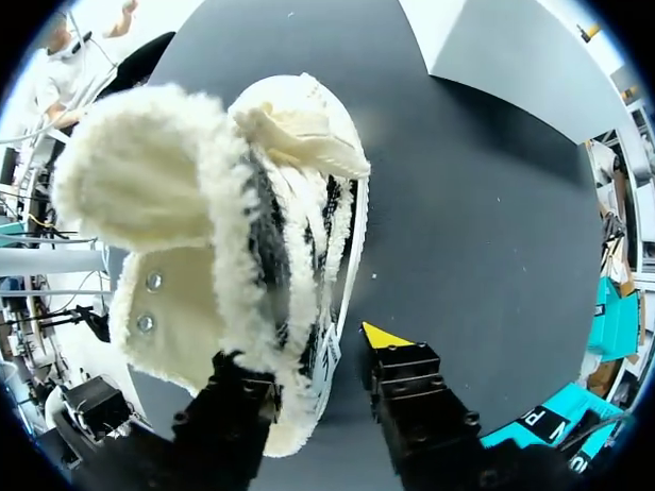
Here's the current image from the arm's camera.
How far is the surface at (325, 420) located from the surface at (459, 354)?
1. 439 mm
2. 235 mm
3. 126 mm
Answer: 3.
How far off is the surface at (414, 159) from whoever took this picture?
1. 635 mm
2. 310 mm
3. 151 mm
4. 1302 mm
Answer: 3.
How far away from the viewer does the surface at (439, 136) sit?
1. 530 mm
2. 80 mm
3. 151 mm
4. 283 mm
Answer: 3.
